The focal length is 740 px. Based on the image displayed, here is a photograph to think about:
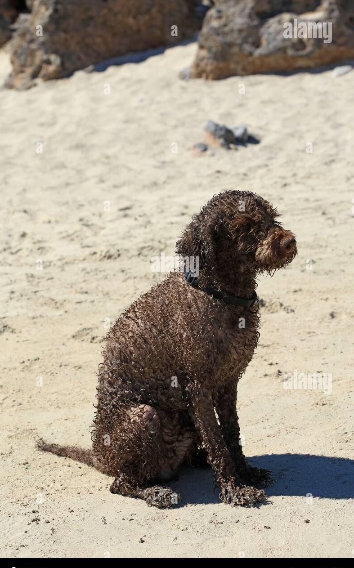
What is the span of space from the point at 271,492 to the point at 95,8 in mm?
11279

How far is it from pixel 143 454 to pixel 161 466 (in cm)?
19

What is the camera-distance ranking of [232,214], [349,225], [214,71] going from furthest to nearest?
[214,71], [349,225], [232,214]

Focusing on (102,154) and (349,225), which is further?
(102,154)

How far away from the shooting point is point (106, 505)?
4.29m

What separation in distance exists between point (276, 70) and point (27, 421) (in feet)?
26.9

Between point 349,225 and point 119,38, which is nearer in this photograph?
point 349,225

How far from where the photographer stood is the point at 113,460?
171 inches

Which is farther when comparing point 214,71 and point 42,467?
point 214,71

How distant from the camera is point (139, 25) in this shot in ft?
44.9

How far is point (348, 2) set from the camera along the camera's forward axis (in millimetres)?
11527

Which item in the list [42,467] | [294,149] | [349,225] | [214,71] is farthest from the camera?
[214,71]

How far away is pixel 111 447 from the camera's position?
4332mm

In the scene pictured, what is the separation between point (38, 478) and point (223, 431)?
4.22 feet

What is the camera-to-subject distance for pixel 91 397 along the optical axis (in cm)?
573

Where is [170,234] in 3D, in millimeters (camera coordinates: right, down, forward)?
(-75, -556, 8251)

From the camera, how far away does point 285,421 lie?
5.17 metres

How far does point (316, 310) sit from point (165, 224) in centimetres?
246

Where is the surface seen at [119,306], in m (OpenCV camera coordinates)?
(-0.55, 0.22, 7.10)

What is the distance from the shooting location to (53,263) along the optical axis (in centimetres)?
804

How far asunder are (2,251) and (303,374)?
13.6 ft

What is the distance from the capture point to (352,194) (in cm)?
857

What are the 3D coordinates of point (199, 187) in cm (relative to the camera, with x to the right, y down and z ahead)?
(28, -122, 936)
